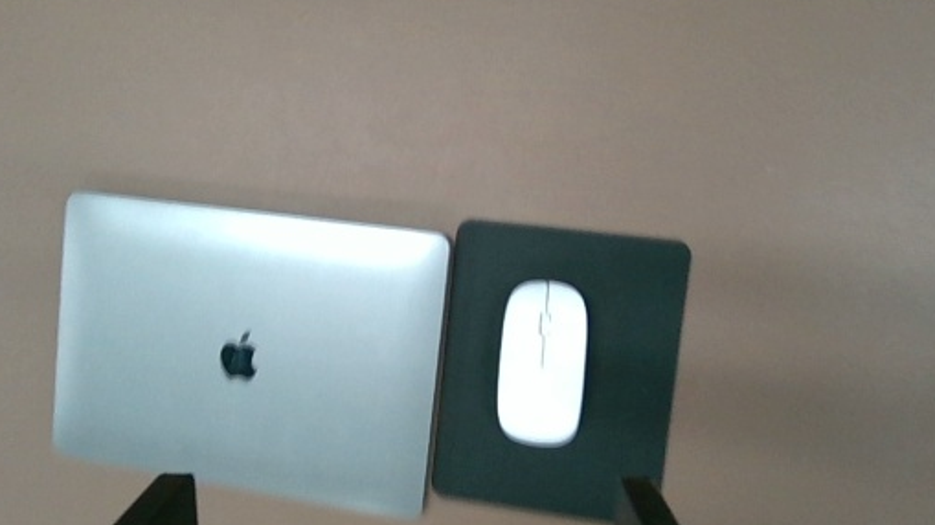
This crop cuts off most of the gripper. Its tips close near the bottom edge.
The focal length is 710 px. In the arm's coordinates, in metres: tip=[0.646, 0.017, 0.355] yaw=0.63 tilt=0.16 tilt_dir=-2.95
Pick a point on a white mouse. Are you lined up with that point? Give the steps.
White mouse: at (544, 329)
Spot straight below the gripper: (508, 322)
Offset right in the picture ≈ 0.025 m
Offset up in the picture ≈ -0.005 m
Picture right, in the arm's axes = (cos(yaw), sin(yaw)) = (cos(0.63), sin(0.63)) = (0.808, 0.589)
Picture up, in the arm's axes = (-sin(yaw), cos(yaw)) = (-0.589, 0.808)
Move = offset right × picture right + offset up × picture up = 0.025 × (0.808, 0.589) + (-0.005) × (-0.589, 0.808) = (0.023, 0.011) m
Target = tip + move = (0.646, 0.017) + (0.023, 0.011) = (0.669, 0.028) m
Distance to move = √(0.023² + 0.011²) = 0.025 m
Lined up (within 0.02 m)? 0.025 ≥ 0.02, so no
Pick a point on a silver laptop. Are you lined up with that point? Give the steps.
Silver laptop: at (254, 351)
Spot straight below the gripper: (508, 322)
Offset right in the picture ≈ -0.190 m
Offset up in the picture ≈ -0.021 m
Picture right, in the arm's axes = (cos(yaw), sin(yaw)) = (cos(0.63), sin(0.63)) = (0.808, 0.589)
Picture up, in the arm's axes = (-sin(yaw), cos(yaw)) = (-0.589, 0.808)
Move = offset right × picture right + offset up × picture up = -0.190 × (0.808, 0.589) + (-0.021) × (-0.589, 0.808) = (-0.141, -0.129) m
Target = tip + move = (0.646, 0.017) + (-0.141, -0.129) = (0.505, -0.112) m
Distance to move = √((-0.141)² + (-0.129)²) = 0.191 m
Lined up (within 0.02 m)? 0.191 ≥ 0.02, so no
